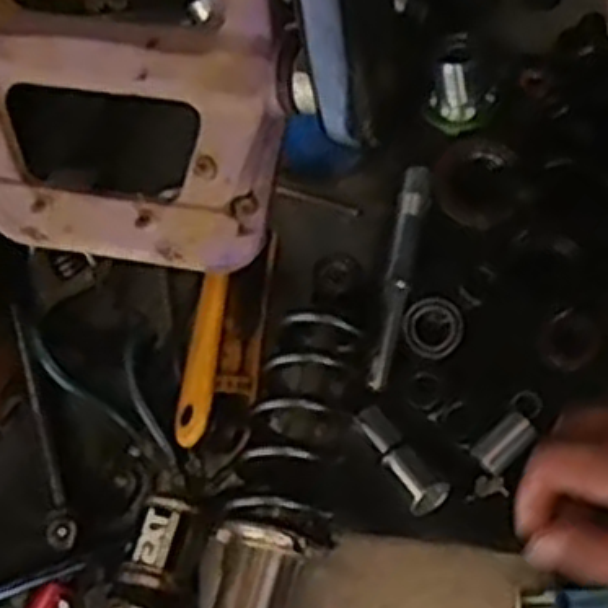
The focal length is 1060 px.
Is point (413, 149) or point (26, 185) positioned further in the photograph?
point (413, 149)

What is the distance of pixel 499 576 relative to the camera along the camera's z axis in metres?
0.520

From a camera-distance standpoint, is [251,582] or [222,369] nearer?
[251,582]

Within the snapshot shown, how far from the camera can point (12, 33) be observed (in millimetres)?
274

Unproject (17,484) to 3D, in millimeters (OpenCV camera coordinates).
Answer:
(-145, 92, 556)

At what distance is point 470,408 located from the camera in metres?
0.555

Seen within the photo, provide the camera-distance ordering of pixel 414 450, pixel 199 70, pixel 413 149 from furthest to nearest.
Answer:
pixel 413 149 → pixel 414 450 → pixel 199 70

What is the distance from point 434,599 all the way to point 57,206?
0.321 m

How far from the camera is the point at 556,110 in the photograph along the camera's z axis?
1.932 ft

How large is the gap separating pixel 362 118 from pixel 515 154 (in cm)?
36.3

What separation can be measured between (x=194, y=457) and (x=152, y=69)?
33.0 cm

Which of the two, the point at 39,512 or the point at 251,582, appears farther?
the point at 39,512

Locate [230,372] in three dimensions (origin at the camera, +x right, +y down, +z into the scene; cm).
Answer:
(-3.8, 3.6, 56.7)

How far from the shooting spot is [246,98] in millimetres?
260

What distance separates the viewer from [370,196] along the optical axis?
0.610m

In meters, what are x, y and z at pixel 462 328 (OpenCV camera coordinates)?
(0.085, 0.013, 0.566)

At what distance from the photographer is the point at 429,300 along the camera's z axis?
1.877 feet

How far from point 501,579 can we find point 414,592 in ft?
0.147

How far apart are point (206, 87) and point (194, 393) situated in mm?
312

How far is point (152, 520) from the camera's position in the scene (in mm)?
503

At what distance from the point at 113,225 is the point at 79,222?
0.034 ft

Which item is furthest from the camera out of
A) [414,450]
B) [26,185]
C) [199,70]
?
[414,450]

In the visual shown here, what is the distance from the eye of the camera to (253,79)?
0.843 feet
